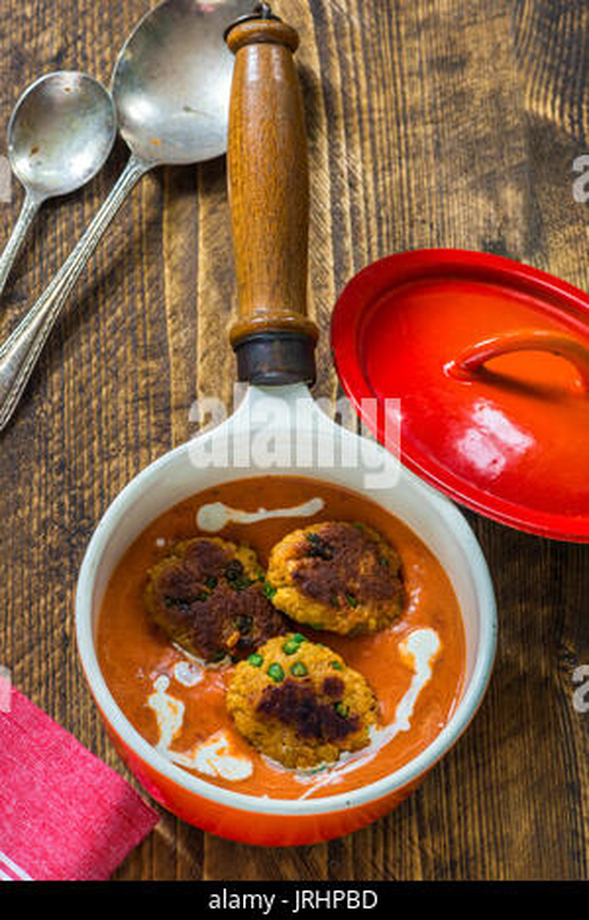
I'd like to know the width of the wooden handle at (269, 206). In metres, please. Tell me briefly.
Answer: Something like 0.031 metres.
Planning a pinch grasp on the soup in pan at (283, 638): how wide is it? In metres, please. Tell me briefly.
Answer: Roughly 0.150 metres.
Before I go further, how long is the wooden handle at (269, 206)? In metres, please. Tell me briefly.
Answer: It's about 0.157 metres long.
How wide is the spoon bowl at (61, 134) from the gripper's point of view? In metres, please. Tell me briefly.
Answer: Just about 0.049 metres.
